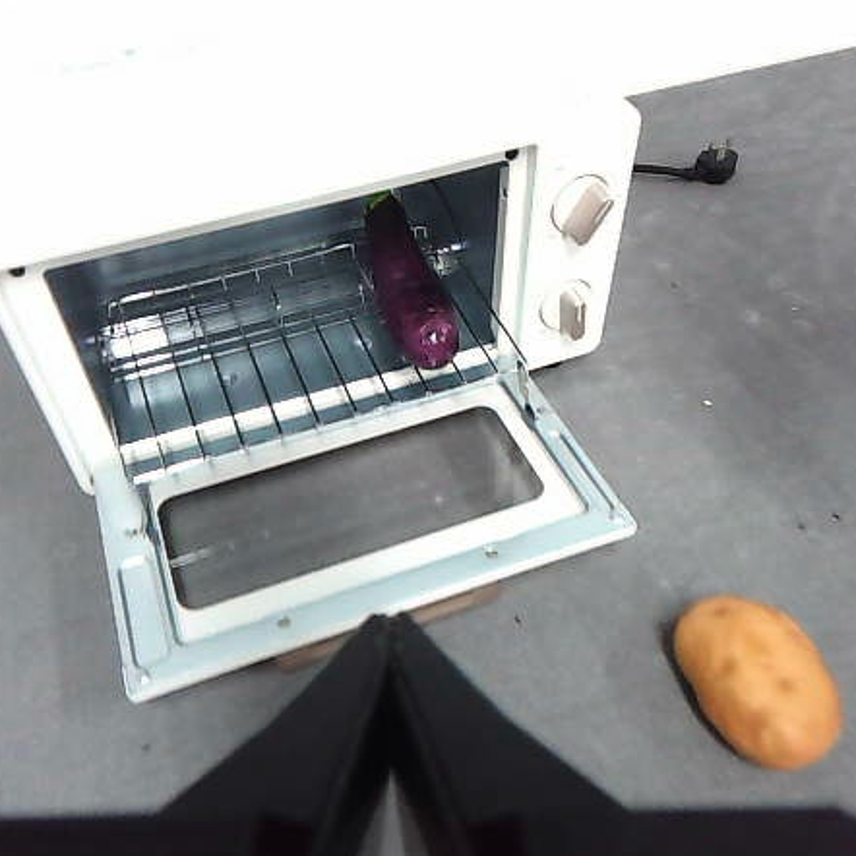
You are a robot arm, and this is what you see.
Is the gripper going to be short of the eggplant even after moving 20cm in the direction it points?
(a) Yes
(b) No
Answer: (a)
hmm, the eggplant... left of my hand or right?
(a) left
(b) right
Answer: (b)
